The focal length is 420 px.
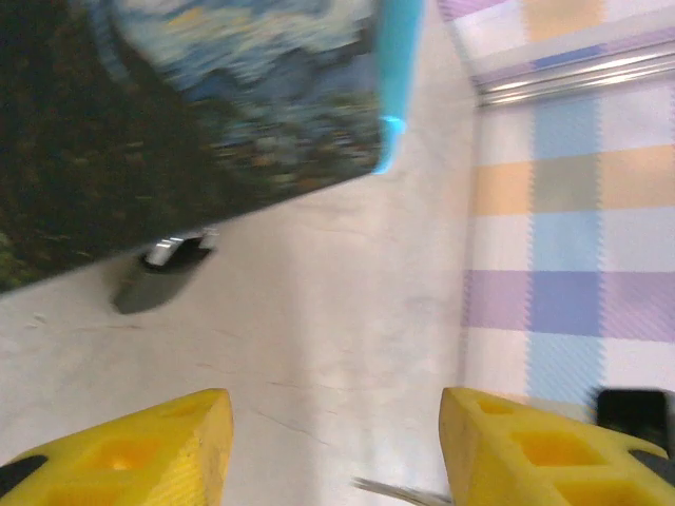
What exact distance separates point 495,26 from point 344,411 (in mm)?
543

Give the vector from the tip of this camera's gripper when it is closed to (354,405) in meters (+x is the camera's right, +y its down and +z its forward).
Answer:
(0.017, 0.079, 0.219)

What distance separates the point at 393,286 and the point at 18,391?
29.0 cm

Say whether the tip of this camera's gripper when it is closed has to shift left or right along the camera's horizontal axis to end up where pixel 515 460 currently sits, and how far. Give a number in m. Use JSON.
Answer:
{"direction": "right", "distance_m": 0.027}

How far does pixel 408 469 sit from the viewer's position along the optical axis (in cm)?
40.0

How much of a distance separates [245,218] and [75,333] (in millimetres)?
97

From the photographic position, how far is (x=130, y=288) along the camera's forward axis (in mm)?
148

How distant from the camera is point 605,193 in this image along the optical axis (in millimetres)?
577

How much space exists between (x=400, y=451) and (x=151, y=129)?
37.7cm

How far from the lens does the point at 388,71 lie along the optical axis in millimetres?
316

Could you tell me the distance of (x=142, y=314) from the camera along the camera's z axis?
16.7cm

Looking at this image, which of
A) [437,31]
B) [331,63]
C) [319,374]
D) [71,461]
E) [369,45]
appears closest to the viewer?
[71,461]

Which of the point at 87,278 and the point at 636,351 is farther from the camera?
the point at 636,351

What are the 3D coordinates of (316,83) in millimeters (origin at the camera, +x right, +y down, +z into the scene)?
(-5, -58, 140)

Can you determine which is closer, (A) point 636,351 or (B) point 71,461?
(B) point 71,461

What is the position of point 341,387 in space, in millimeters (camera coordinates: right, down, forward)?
(7, 95, 296)

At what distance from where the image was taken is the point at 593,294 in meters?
0.553

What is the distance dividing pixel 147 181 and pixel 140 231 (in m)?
0.011

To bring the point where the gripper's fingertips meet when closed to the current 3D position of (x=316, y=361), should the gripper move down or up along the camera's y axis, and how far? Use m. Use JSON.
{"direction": "down", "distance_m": 0.035}

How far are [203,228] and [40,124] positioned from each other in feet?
0.127

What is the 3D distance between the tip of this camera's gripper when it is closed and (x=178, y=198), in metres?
0.060

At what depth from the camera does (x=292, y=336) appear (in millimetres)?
249

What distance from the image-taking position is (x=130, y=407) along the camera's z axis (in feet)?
0.533

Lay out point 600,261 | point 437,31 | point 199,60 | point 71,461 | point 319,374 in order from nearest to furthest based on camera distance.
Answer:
point 71,461, point 199,60, point 319,374, point 437,31, point 600,261

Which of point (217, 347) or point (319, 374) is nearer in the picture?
point (217, 347)

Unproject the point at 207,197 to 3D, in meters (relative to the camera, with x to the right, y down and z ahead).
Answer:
(-0.030, -0.014, 0.101)

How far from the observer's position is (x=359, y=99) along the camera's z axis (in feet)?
0.542
